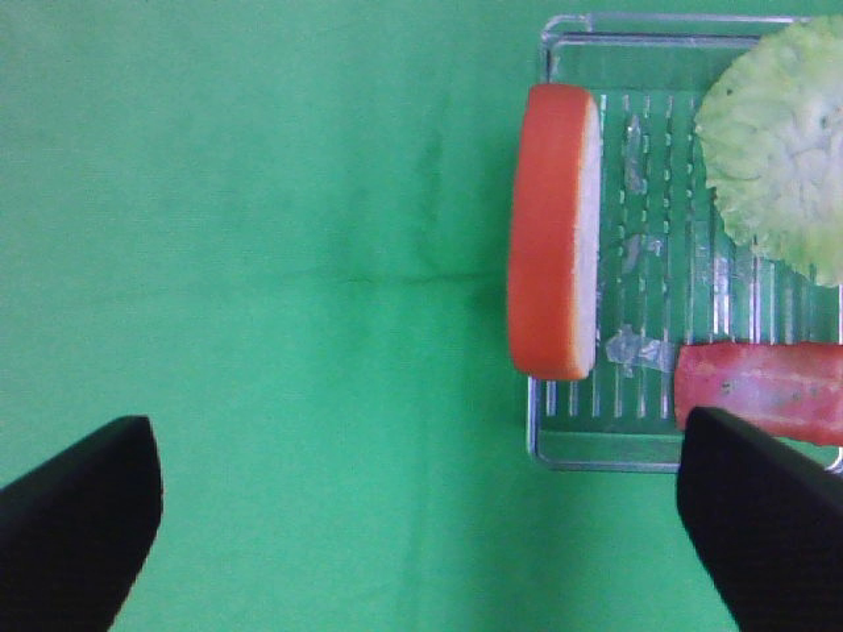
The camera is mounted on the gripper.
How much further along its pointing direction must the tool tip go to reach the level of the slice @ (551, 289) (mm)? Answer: around 82 millimetres
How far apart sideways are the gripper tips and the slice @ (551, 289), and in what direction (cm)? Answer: right 4.1 centimetres
